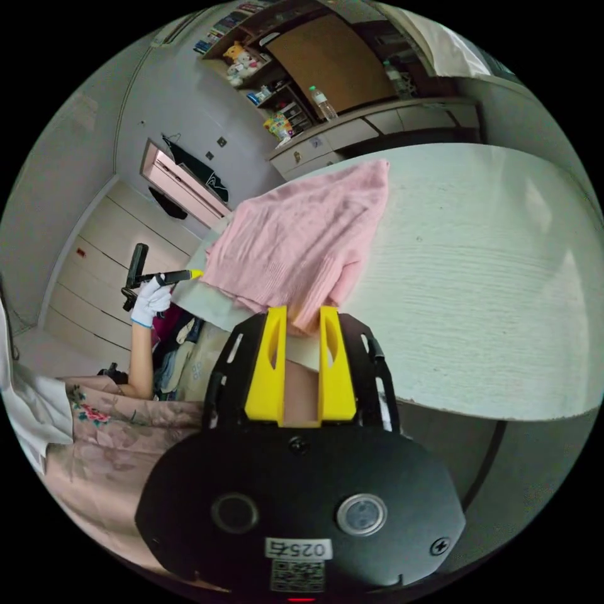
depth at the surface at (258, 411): 6 cm
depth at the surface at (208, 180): 174 cm
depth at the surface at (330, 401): 6 cm
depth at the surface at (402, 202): 21 cm
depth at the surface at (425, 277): 16 cm
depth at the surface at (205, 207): 258 cm
